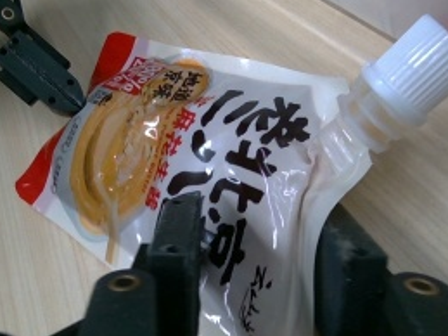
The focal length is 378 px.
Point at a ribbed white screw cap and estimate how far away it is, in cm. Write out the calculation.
Location: (424, 66)
Endpoints: (395, 45), (444, 98)
Span in the image = sqrt((444 - 395)^2 + (98 - 45)^2) = 72 px
Actual span ≈ 1.6 cm
Distance from the camera = focal length * actual span / span in the image = 378 * 1.6 / 72 = 8.4 cm
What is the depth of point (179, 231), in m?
0.078
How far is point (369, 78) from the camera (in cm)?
8.2
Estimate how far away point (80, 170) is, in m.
0.149
